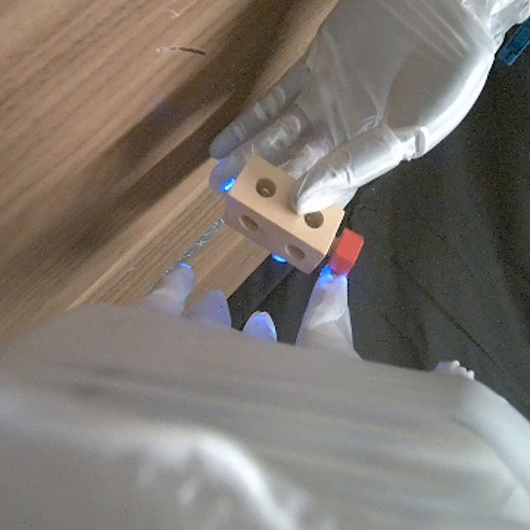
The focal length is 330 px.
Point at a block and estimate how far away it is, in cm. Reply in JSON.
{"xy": [296, 236], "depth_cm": 18.0}
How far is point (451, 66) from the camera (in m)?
0.174
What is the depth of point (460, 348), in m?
0.624
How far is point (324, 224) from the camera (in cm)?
18.4
